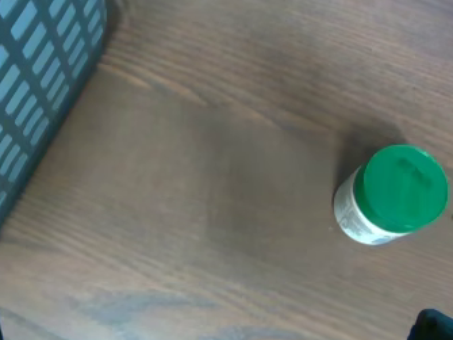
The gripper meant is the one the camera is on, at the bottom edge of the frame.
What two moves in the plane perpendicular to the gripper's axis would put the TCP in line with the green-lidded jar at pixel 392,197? right 144 mm and down 85 mm
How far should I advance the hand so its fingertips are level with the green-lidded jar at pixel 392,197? around 221 mm
